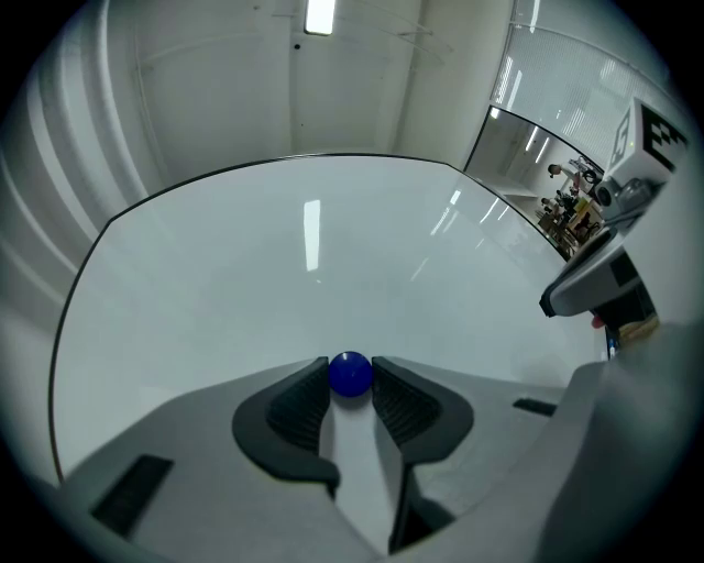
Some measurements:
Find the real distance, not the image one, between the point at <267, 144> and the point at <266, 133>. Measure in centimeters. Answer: 12.2 cm
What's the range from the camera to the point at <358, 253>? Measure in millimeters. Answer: 179 mm
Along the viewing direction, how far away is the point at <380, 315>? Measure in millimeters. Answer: 139 mm
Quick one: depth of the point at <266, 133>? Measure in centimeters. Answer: 130.9 cm
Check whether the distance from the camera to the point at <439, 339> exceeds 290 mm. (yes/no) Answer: No
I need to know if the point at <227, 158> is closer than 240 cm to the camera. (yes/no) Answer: Yes
